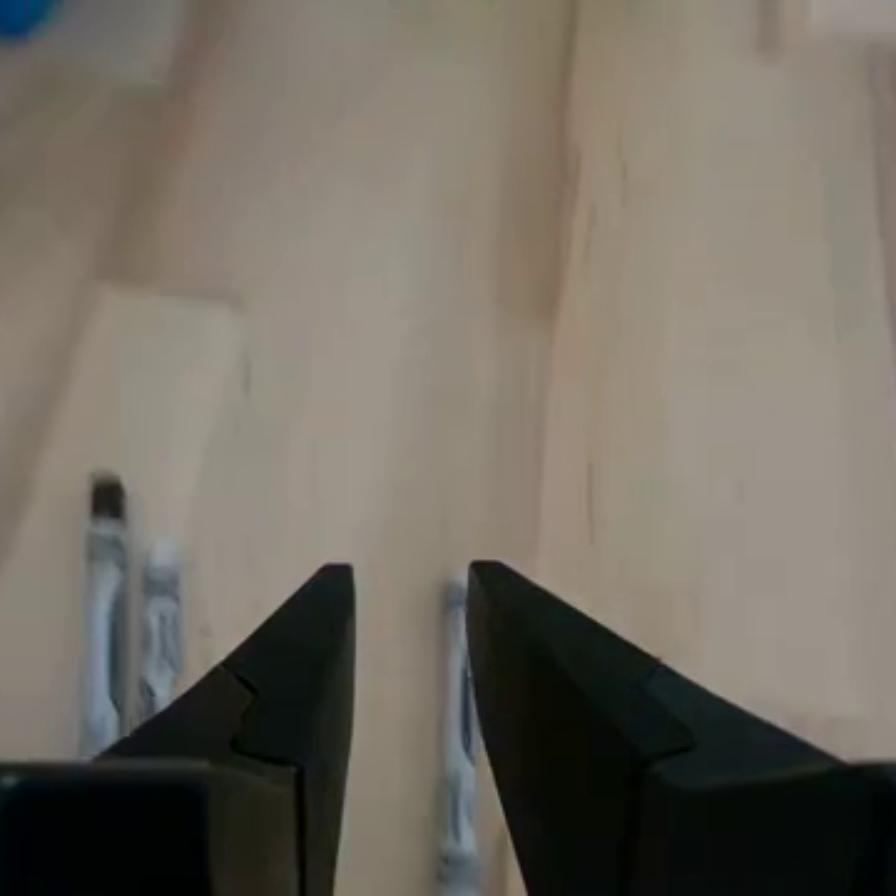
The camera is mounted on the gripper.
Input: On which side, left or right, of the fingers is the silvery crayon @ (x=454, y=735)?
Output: right
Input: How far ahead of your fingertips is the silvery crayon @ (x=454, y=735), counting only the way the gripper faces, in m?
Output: 0.061
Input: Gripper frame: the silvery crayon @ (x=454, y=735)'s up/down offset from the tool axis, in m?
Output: 0.076 down
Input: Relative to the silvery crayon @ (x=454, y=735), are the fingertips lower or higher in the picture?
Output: higher
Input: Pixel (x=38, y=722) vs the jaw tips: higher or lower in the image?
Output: lower
